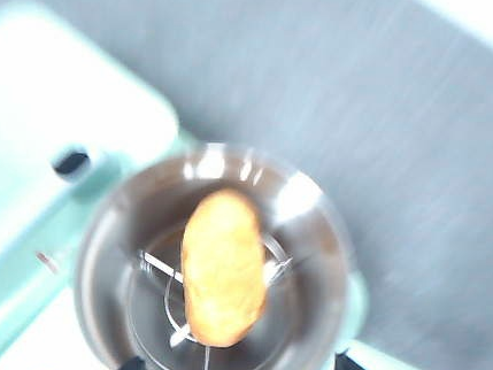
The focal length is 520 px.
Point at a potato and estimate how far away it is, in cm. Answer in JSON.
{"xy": [222, 253], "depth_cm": 29.3}
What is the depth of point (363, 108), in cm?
49.0
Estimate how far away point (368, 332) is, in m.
0.427
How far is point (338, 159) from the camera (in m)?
0.473
